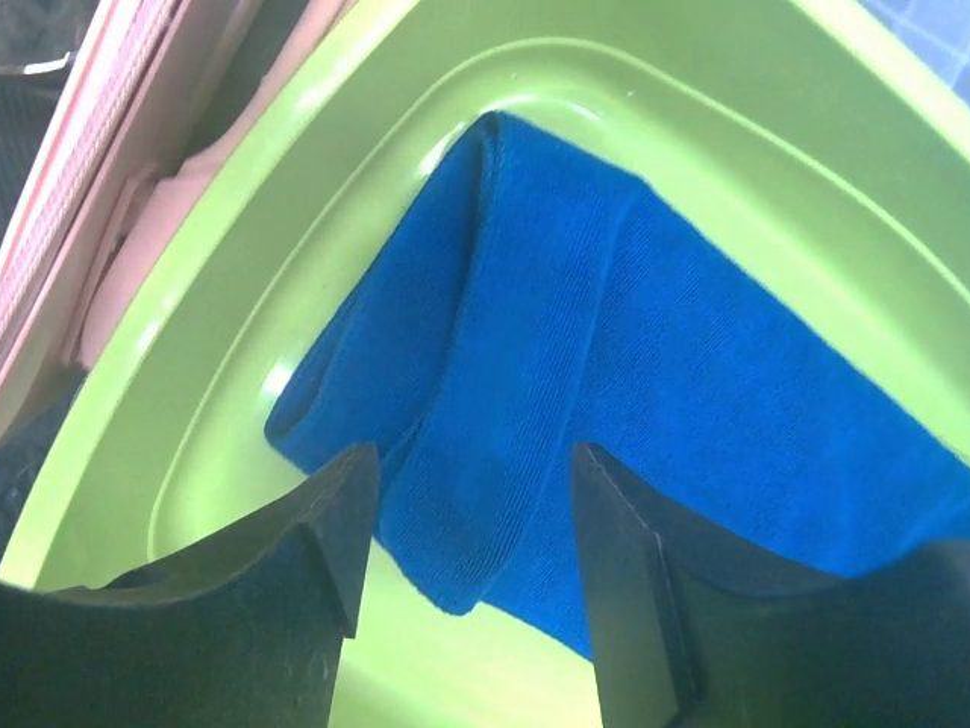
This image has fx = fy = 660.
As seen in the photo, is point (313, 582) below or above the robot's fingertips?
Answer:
below
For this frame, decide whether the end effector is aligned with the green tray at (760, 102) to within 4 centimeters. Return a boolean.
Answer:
false
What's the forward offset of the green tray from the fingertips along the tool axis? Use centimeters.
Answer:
8.8 centimeters
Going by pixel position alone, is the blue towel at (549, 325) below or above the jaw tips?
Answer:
above
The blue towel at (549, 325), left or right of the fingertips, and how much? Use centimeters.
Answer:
2.5 centimeters to the right
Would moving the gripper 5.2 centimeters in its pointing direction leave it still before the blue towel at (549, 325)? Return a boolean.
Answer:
true
